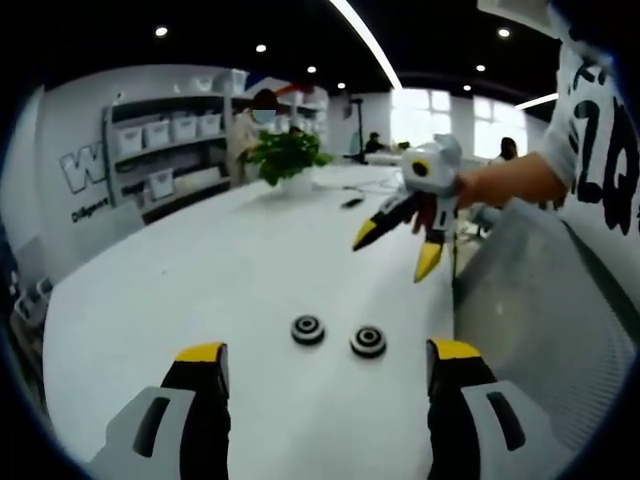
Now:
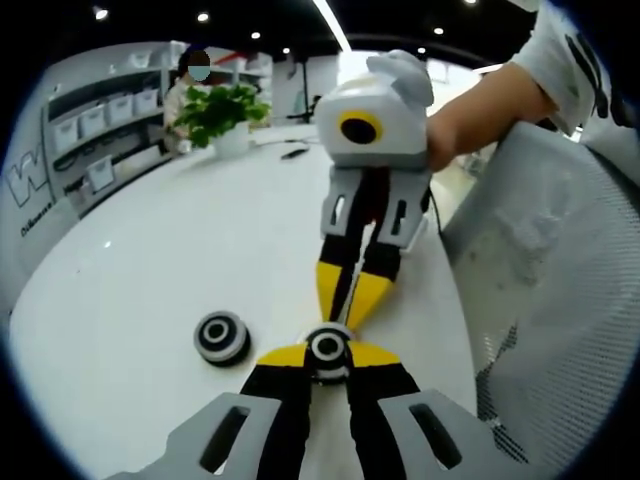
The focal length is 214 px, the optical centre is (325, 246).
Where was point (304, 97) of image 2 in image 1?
[359, 138]
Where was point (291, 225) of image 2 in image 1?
[351, 267]
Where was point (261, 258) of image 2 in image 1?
[331, 287]
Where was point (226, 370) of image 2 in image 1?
[307, 347]
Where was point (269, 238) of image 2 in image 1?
[336, 275]
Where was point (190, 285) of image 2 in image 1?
[281, 298]
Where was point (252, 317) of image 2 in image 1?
[325, 321]
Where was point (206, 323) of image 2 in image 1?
[300, 320]
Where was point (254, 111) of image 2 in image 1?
[319, 159]
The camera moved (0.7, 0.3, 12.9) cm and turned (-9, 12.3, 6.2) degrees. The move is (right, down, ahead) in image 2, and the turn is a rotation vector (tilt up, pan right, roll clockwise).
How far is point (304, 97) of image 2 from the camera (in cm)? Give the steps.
Same point in image 1: (359, 138)
Lens distortion: too large to triangulate
Depth ≈ 164.6 cm
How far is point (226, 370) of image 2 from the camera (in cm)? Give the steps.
Same point in image 1: (307, 347)
Lens distortion: too large to triangulate
Depth ≈ 12.1 cm
